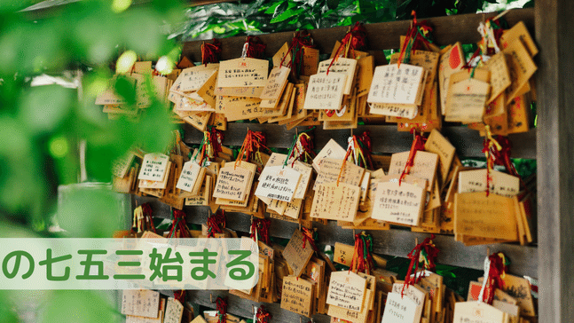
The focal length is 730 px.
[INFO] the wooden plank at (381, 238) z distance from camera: 1.9 m.
